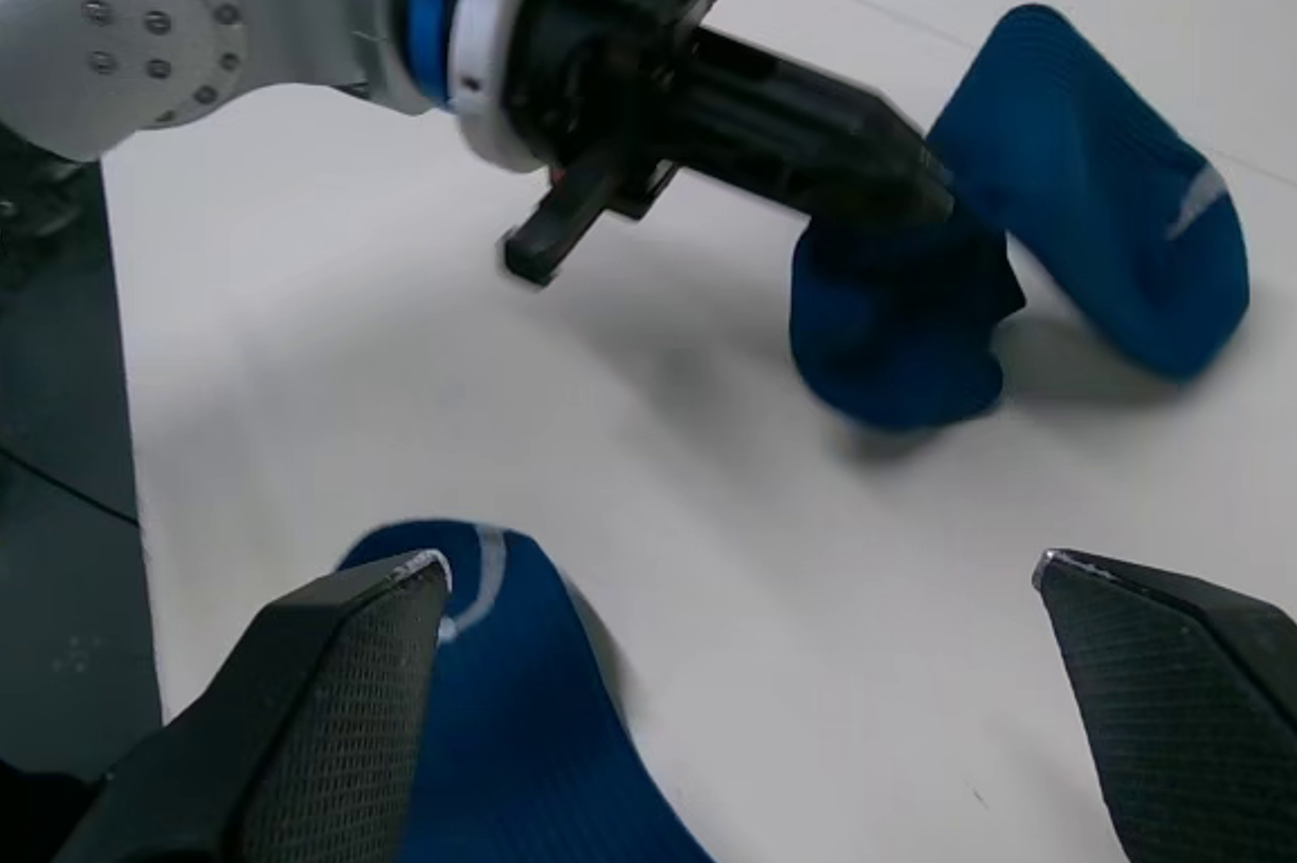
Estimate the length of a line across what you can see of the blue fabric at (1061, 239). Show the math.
Physical size ≈ 12.0 cm
Edges: (890, 425), (1167, 125)
Size in pixels = √((1167 - 890)² + (425 - 125)²) = 408 px
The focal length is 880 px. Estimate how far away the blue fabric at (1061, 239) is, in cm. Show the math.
Distance from the camera = focal length × physical size / size in pixels = 880 × 12.0 / 408 = 25.9 cm
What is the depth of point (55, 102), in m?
0.211
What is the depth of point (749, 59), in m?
0.215
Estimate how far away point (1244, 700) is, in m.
0.067
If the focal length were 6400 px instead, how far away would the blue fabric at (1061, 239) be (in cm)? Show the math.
Distance from the camera = focal length × physical size / size in pixels = 6400 × 12.0 / 408 = 188.2 cm
